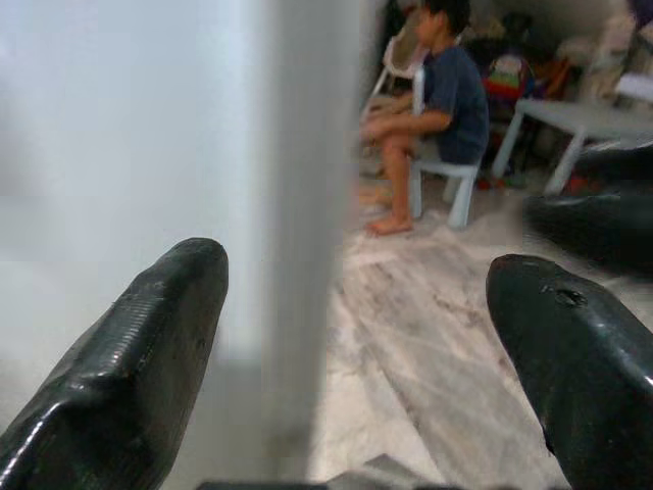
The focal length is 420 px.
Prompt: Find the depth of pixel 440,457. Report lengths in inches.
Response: 35.2 inches from the camera.

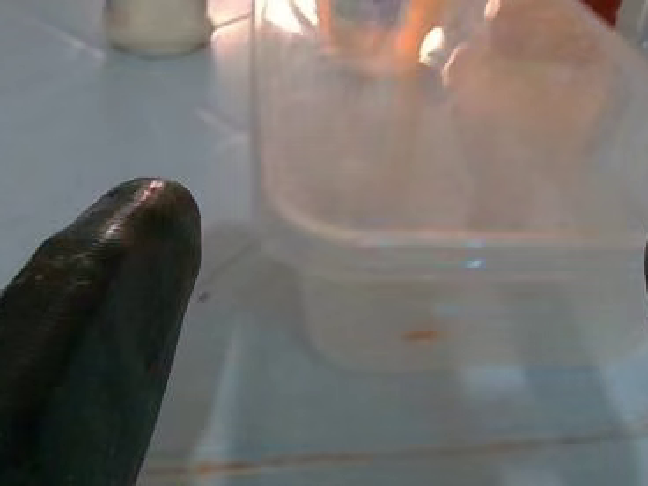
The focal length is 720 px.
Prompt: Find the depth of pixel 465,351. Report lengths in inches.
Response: 6.5 inches from the camera.

